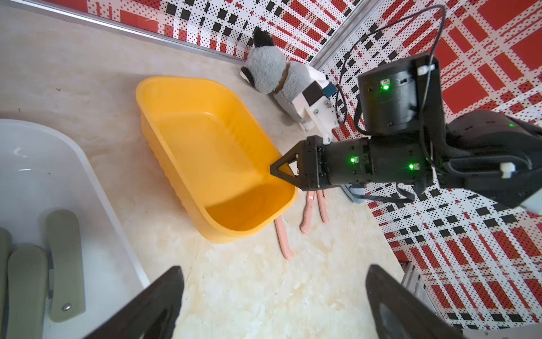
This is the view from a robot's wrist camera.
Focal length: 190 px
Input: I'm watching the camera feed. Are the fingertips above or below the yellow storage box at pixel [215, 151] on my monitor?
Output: In the image, the fingertips are below the yellow storage box at pixel [215, 151].
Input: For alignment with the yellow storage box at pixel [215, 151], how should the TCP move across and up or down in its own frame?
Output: You'd move 0.102 m to the left and 0.041 m down.
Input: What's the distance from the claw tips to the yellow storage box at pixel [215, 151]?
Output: Distance is 0.276 m.
